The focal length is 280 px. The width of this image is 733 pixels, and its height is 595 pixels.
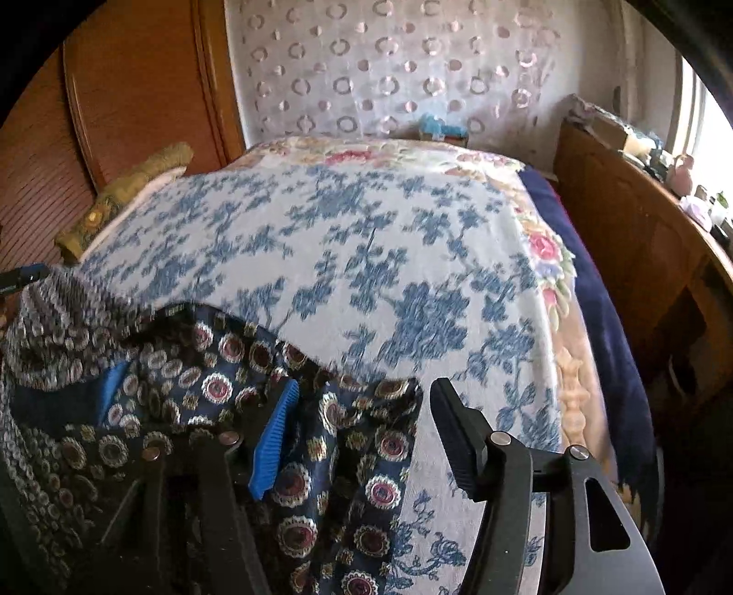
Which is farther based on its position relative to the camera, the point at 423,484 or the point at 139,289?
the point at 139,289

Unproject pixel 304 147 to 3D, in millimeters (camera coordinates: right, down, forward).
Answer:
(-290, -814, 1204)

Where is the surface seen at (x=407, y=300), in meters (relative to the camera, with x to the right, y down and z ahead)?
(0.033, -0.010, 0.211)

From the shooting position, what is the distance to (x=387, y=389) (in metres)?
0.156

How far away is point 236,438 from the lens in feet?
0.238

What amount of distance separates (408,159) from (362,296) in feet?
3.563

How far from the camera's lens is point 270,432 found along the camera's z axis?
0.271 feet

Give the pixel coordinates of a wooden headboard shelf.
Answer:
[642, 238]

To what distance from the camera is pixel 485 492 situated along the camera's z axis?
6.2 cm

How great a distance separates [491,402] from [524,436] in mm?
32

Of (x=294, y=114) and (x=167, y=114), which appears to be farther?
(x=294, y=114)

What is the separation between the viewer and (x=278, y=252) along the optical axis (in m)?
0.257

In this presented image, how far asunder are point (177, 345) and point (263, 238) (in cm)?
14.8

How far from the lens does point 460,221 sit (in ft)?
0.924

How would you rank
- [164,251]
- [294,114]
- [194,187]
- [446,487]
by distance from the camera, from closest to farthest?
[446,487] → [164,251] → [194,187] → [294,114]

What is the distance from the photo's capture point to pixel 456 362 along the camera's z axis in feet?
0.577

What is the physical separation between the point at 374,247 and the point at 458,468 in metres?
0.208

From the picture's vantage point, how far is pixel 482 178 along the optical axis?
0.949 meters
